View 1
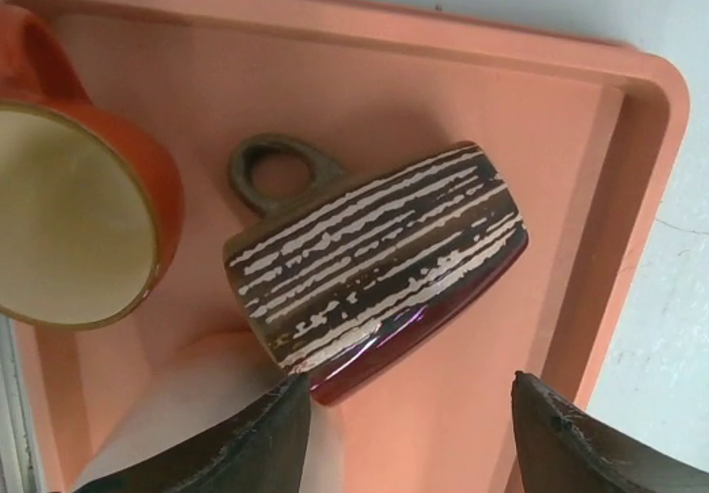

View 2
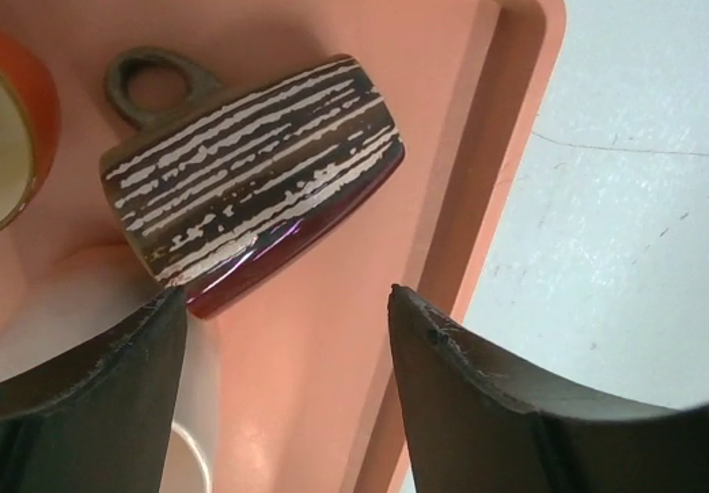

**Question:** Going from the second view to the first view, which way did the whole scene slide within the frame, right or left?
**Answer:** Right.

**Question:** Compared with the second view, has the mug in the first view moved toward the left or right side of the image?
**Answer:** Right.

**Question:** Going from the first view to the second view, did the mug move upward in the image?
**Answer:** Yes.

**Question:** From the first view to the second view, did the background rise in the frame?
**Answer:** Yes.

